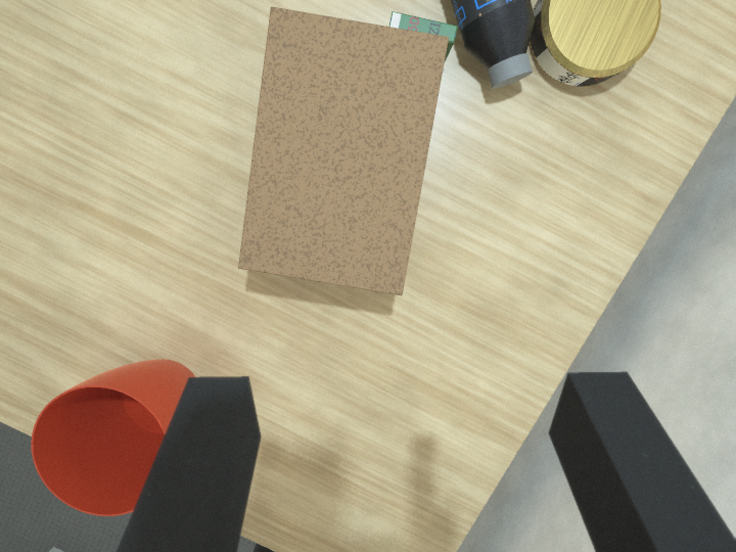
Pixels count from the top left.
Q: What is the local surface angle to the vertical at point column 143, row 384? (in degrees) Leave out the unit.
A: 3
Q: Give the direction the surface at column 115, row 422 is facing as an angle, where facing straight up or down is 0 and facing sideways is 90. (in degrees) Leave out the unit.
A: 76
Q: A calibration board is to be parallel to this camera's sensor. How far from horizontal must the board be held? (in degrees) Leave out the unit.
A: 9
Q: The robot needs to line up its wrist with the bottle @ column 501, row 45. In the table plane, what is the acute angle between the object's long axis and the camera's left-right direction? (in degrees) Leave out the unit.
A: 71
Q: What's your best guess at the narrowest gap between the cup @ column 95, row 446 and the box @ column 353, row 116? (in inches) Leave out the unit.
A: 4.2
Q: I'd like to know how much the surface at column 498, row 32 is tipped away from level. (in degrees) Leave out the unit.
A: 35
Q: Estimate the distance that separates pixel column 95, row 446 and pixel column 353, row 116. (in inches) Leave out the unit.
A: 12.8
